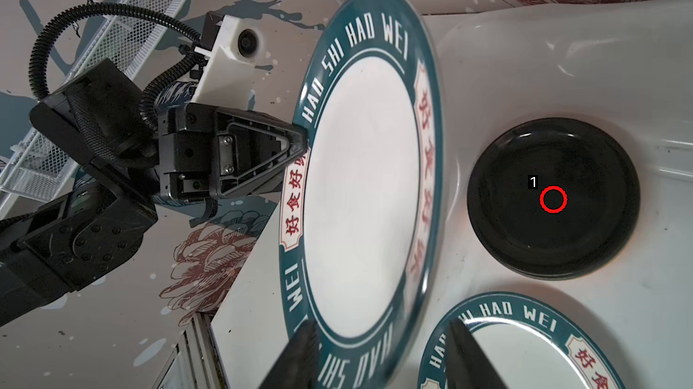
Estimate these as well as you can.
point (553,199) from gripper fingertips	271 mm
